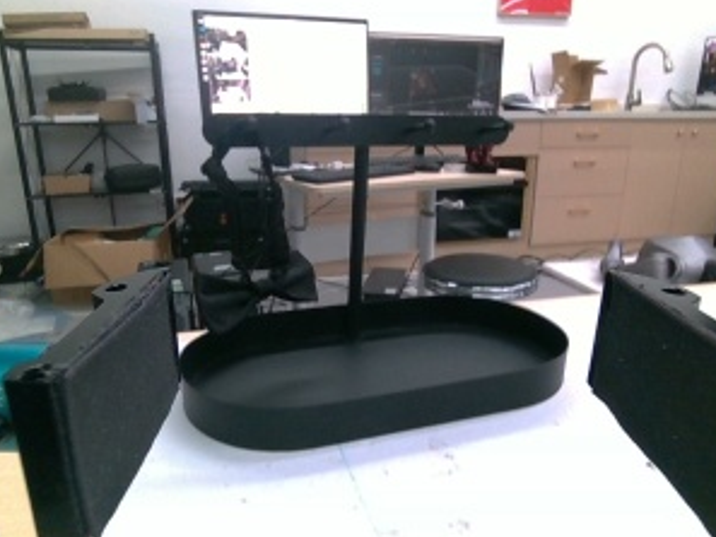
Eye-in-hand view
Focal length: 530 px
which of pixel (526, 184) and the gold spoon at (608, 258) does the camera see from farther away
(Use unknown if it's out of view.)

unknown

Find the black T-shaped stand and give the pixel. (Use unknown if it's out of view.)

(360, 201)

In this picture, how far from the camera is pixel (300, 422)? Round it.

1 ft

